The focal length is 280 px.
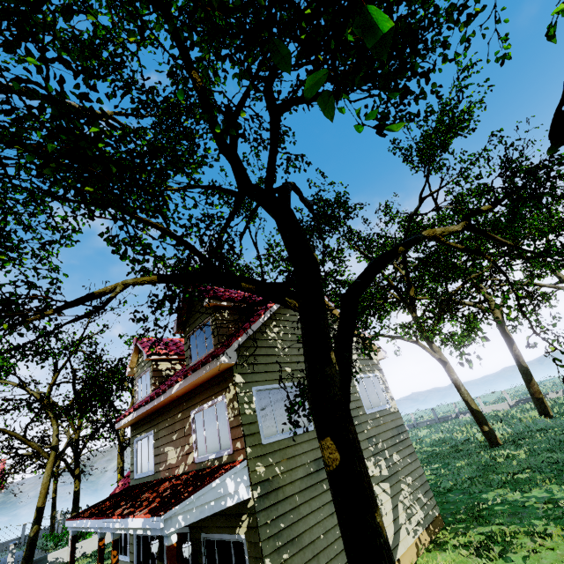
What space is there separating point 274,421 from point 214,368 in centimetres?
220

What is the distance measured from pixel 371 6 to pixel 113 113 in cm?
1445

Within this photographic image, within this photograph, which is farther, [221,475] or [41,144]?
[221,475]

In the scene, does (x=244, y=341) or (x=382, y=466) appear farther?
(x=382, y=466)

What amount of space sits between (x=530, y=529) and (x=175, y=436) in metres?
11.0

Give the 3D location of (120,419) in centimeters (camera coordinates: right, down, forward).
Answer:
(-677, 574, 1181)

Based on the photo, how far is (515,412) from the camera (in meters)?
28.5

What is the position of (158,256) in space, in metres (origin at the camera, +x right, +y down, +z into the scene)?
(-4.02, -0.82, 9.16)

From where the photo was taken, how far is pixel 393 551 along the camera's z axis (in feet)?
26.5

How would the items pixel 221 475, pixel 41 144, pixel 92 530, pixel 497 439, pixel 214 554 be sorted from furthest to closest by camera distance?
pixel 497 439, pixel 92 530, pixel 214 554, pixel 221 475, pixel 41 144

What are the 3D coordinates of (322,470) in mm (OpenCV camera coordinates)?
(1143, 5249, 7867)

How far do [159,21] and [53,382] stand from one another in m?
26.6

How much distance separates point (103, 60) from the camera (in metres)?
5.49

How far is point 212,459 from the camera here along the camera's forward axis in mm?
7559

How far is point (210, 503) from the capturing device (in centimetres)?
568

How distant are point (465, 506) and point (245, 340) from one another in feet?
37.7

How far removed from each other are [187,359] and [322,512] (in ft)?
19.1

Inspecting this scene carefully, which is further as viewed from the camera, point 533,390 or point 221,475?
point 533,390

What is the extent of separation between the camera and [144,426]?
437 inches

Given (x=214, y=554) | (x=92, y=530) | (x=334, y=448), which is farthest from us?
(x=92, y=530)

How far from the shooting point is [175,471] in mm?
8844

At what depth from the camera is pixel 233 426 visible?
23.4ft

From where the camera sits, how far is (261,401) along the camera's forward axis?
7723 mm
